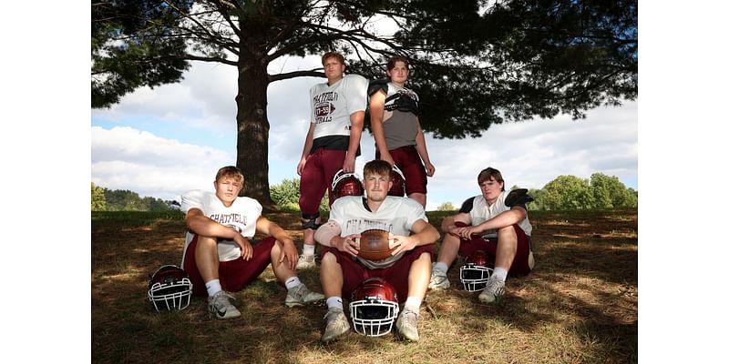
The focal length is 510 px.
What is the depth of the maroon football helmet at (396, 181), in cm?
532.4
